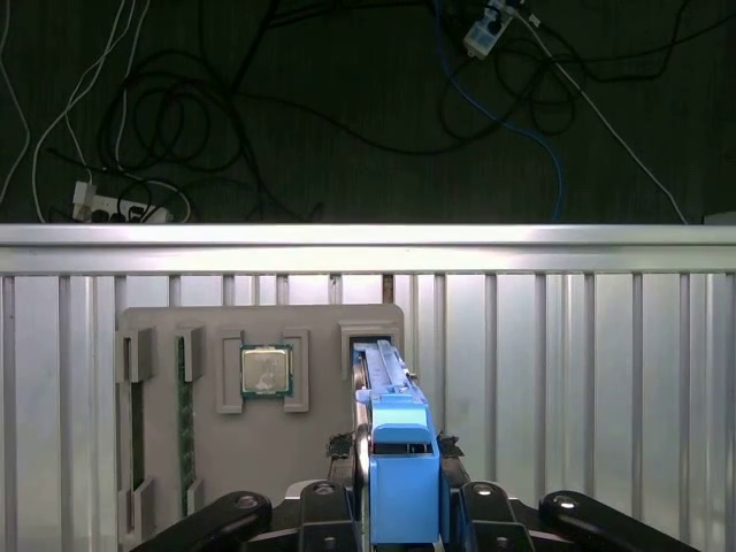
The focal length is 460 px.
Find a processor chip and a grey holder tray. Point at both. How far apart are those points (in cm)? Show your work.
Processor chip: at (265, 369), depth ≈ 31.8 cm
Grey holder tray: at (161, 328), depth ≈ 32.1 cm
Difference in the image plane ≈ 8.0 cm
Depth difference = 32.1 − 31.8 = 0.3 cm
Distance = √(difference in the image plane² + depth difference²) = √(8.0² + 0.3²) = 8.0 cm
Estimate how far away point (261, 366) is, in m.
0.318
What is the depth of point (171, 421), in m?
0.323
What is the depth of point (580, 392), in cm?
35.4
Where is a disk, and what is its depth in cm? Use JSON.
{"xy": [388, 397], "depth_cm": 15.2}
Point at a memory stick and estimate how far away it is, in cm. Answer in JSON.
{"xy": [182, 414], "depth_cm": 30.7}
